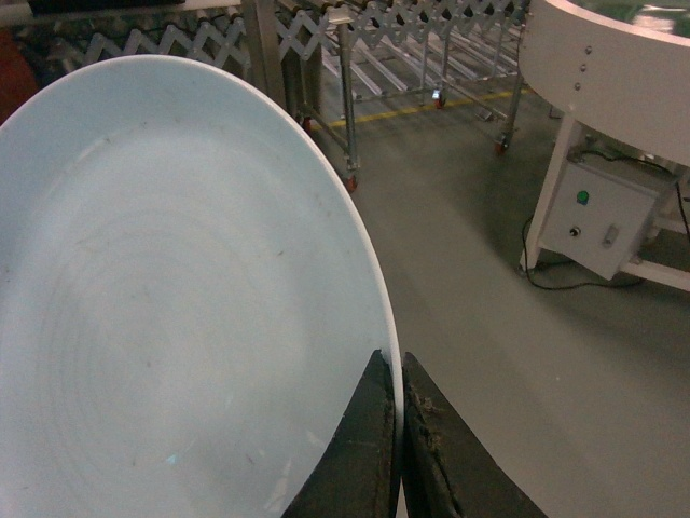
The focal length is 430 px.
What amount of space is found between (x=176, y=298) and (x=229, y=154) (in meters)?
0.046

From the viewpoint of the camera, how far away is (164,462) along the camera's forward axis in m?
0.127

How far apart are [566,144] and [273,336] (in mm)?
1355

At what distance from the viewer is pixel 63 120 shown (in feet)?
0.438

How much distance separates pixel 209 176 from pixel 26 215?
7.3 centimetres

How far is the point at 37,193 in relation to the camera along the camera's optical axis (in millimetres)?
145

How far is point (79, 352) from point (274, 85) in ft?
3.302

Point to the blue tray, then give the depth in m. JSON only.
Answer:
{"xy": [163, 303], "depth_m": 0.131}

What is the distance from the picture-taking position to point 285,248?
116 mm

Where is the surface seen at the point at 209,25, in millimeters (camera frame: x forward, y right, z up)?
(1444, -482, 823)

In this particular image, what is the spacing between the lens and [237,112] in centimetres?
11.4

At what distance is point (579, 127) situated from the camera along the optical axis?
1217 mm

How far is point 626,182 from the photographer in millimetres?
1173

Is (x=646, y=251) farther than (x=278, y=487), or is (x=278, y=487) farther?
(x=646, y=251)

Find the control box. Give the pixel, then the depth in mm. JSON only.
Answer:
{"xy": [593, 216], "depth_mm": 1280}

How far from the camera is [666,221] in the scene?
155.5 centimetres

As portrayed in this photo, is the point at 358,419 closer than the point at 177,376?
Yes

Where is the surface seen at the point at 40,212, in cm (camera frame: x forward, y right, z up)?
(14.7, -10.7, 2.0)

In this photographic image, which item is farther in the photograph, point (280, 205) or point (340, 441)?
point (280, 205)
